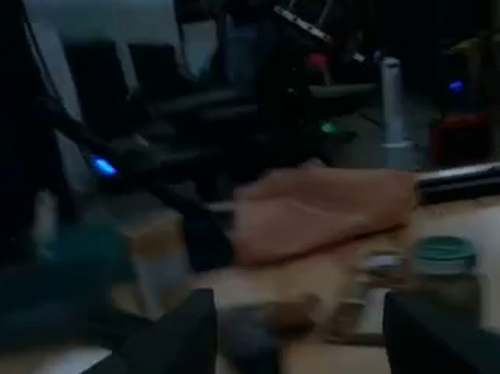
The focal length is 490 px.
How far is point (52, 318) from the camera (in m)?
0.50
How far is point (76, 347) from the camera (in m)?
0.49
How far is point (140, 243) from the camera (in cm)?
46.1
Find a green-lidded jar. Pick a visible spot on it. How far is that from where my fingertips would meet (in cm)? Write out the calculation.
Where the fingertips would meet: pixel (308, 308), depth: about 10.9 cm
Green-lidded jar: pixel (444, 253), depth: about 32.5 cm
Forward = object depth - fingertip depth = 32.5 - 10.9 = 21.6 cm
Right of the fingertips: about 11.1 cm
Down from the fingertips: about 0.0 cm
Total distance = sqrt(forward^2 + right^2 + down^2) = sqrt(21.6^2 + 11.1^2 + 0.0^2) = 24.3 cm
